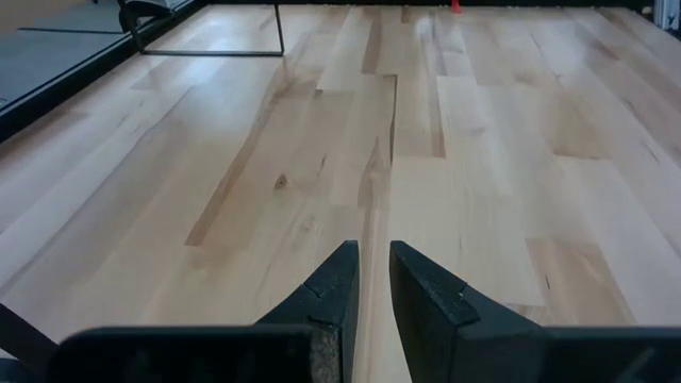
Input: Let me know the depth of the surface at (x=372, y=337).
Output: Approximately 177 millimetres.
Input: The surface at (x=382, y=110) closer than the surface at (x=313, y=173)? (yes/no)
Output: No.
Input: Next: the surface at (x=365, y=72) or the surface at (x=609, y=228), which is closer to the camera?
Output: The surface at (x=609, y=228).
